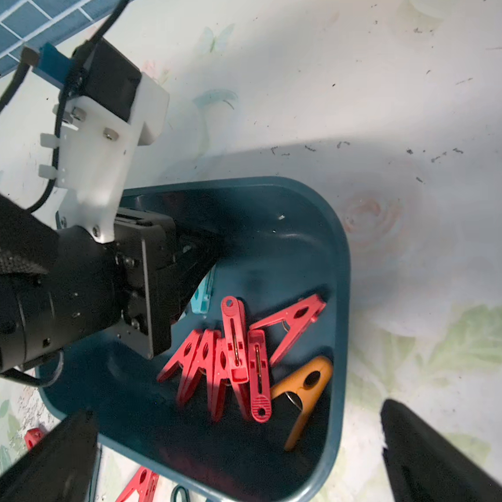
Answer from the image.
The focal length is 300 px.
The gripper backs away from the red clothespin at pixel (298, 316) by moving to the left.
Going from the orange clothespin at pixel (306, 382) to the red peg at pixel (257, 347) in camera left/right, up/down and forward/back terms: 3.1 centimetres left, 1.5 centimetres up and 2.1 centimetres forward.
